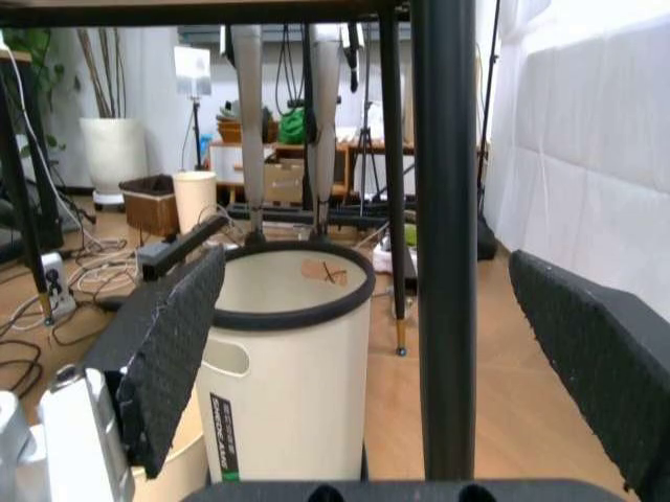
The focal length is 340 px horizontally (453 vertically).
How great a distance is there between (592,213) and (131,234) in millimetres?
2237

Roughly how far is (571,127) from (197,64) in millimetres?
1930

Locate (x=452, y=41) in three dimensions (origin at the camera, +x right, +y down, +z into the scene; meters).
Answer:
(0.084, -0.108, 0.234)

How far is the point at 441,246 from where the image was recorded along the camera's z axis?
10.38 inches

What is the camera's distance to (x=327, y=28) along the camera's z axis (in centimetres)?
100.4

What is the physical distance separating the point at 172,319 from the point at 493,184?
6.717 ft

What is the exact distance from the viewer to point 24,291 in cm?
140.7

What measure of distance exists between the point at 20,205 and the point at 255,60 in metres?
0.83

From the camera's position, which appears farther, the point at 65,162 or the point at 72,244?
the point at 65,162

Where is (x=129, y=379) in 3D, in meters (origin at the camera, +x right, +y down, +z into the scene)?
(-0.041, 0.020, 0.068)

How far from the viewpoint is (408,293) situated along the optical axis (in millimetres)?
1305

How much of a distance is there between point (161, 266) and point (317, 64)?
0.81 metres

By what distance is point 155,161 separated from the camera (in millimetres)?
2753

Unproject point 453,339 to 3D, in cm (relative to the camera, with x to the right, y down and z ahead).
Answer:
(9.9, 5.5, 27.2)

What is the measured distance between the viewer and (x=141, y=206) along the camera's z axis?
2017 millimetres

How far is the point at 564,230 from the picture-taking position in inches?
45.77

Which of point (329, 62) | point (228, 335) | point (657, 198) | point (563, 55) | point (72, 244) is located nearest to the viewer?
point (228, 335)

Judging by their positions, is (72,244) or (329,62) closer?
(329,62)

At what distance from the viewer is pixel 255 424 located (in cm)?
32.5

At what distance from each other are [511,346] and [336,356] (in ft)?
3.19

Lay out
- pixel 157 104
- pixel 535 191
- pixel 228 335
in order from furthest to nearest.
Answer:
pixel 157 104 → pixel 535 191 → pixel 228 335

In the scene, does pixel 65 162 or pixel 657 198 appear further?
pixel 65 162

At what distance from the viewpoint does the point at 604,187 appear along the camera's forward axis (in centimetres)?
96.1
